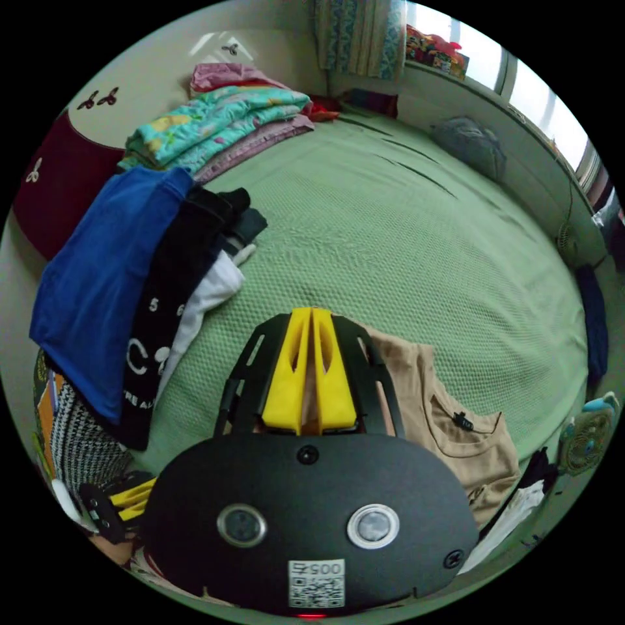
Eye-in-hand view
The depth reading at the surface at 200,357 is 206 mm.
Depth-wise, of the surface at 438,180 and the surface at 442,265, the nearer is the surface at 442,265.
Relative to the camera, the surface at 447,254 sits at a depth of 265 mm.
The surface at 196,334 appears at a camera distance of 214 mm.
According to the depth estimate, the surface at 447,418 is 177 mm from the camera.
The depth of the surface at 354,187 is 324 mm.
